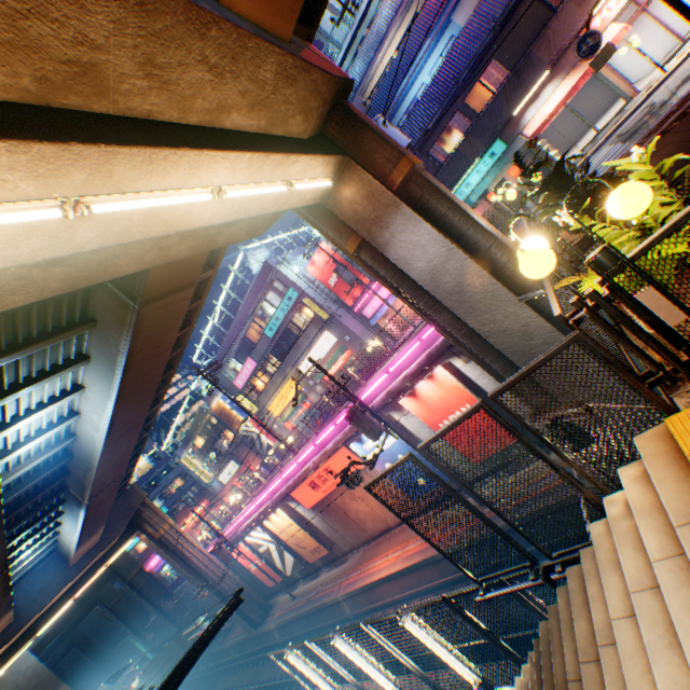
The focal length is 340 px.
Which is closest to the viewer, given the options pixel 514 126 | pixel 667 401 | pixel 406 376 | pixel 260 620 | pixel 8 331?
pixel 667 401

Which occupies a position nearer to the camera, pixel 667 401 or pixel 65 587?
pixel 667 401

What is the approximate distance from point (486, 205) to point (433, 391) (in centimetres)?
1373

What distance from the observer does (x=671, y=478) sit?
2787 mm

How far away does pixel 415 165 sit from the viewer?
385 inches

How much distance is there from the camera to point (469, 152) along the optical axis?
19.1 metres

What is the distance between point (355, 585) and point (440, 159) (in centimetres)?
2566

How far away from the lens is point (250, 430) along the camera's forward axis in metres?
43.1

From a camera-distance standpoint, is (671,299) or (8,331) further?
(8,331)

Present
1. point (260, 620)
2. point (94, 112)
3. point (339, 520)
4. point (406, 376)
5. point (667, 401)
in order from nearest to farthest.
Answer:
point (667, 401)
point (94, 112)
point (406, 376)
point (339, 520)
point (260, 620)

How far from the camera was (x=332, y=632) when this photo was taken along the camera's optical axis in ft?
26.6

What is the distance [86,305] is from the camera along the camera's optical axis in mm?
9992

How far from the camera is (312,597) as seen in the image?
23.2 meters

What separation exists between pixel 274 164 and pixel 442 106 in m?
16.5

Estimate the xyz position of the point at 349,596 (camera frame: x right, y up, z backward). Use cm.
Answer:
(28, -1467, -2011)

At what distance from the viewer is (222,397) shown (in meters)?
43.2

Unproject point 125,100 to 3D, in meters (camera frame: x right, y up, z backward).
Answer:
(-2.76, 3.07, -4.34)

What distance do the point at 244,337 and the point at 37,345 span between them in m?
25.1

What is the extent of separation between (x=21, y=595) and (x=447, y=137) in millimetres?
38534

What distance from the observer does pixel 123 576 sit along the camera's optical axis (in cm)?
3616

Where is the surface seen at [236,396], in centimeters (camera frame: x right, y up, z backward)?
(-1175, -555, -3741)

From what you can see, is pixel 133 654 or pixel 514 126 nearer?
pixel 514 126

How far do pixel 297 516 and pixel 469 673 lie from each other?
18.6 metres
